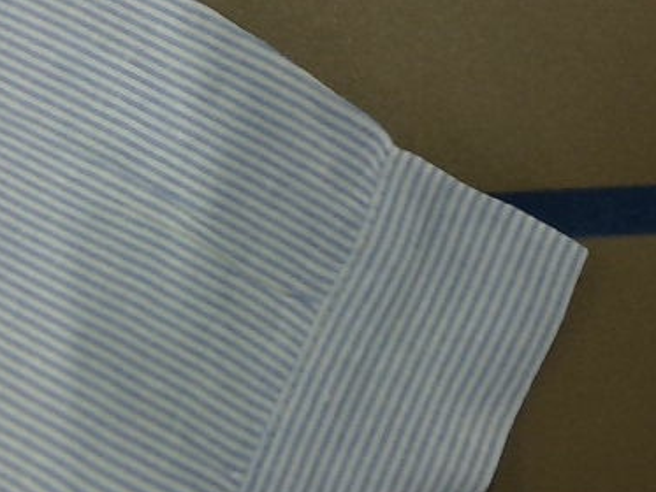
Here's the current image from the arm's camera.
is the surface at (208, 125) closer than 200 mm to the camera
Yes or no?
yes

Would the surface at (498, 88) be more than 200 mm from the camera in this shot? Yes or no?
no

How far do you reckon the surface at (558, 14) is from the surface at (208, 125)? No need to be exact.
Roughly 77 mm in a straight line.

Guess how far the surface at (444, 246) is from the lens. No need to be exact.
Depth: 165 mm.

